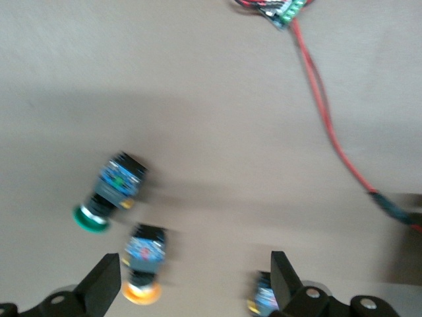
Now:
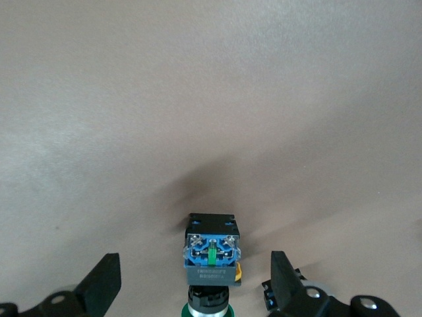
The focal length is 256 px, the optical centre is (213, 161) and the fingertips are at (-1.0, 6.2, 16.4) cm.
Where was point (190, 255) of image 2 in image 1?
[104, 172]
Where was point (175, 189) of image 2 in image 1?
[123, 132]
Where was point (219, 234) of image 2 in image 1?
[131, 172]
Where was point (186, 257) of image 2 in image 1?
[101, 173]
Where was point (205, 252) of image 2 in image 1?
[115, 177]
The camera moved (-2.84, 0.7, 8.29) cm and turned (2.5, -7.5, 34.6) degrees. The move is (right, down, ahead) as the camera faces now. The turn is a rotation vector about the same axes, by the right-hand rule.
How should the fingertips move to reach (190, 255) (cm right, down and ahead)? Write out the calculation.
Same point in image 1: (104, 172)
Lens distortion: small
With the camera's turn undone = (104, 172) rotated by (-2.5, 7.5, -34.6) degrees = (167, 230)
Disparity in y = 230 - 255 = -25 px
Pixels from centre = 230 - 161 = 69 px
Depth = (focal length * move down - pixels from centre * move ahead) / disparity = (256 * 0.7 - 69 * 8.29) / (-25) = (179.2 - 572.01) / (-25) = -392.81 / (-25) = 15.7 cm
Right of the camera = (x - centre x) * depth / focal length = (190 - 213) * 15.7 / 256 = -1.4 cm
Down from the camera = (y - centre y) * depth / focal length = (255 - 161) * 15.7 / 256 = 5.8 cm
From the fingertips = (right, down, depth) - fingertips = (-1.4, 5.8, 15.7) - (-1.0, 6.2, 16.4) = (-0.4, -0.4, -0.7) cm
Is that point where the fingertips would close? yes
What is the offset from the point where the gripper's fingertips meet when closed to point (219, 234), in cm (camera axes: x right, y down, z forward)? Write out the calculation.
Same point in image 1: (131, 172)
Lens distortion: small
With the camera's turn undone = (131, 172) rotated by (-2.5, 7.5, -34.6) degrees = (188, 216)
Disparity in x = 188 - 219 = -31 px
Pixels from centre = 188 - 213 = -25 px
Depth = (focal length * move right - pixels from centre * move ahead) / disparity = (256 * (-2.84) - (-25) * 8.29) / (-31) = (-727.04 - (-207.25)) / (-31) = -519.79 / (-31) = 16.8 cm
Right of the camera = (x - centre x) * depth / focal length = (219 - 213) * 16.8 / 256 = 0.4 cm
Down from the camera = (y - centre y) * depth / focal length = (234 - 161) * 16.8 / 256 = 4.8 cm
From the fingertips = (right, down, depth) - fingertips = (0.4, 4.8, 16.8) - (-1.0, 6.2, 16.4) = (1.4, -1.4, 0.4) cm
Is that point where the fingertips would close? maybe
